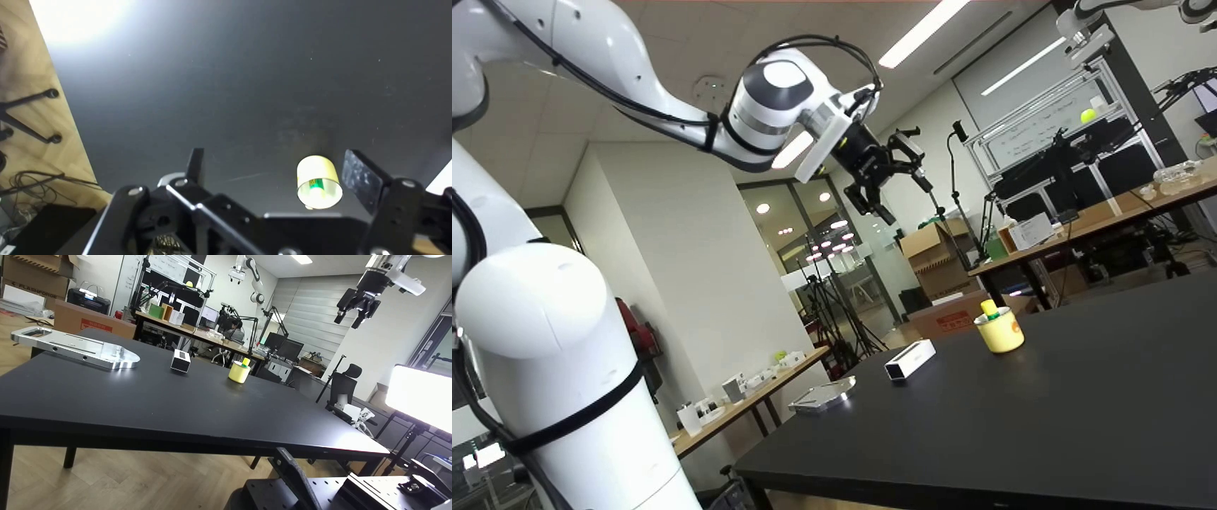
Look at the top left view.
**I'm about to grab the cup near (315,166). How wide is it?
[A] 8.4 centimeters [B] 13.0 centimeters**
A

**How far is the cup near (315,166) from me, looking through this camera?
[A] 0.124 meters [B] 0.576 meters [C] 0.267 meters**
B

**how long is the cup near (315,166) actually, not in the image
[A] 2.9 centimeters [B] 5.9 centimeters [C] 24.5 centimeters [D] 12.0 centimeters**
D

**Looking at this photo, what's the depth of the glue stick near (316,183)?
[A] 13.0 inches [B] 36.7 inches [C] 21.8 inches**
C

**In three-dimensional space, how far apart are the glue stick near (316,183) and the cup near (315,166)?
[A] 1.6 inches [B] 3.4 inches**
A

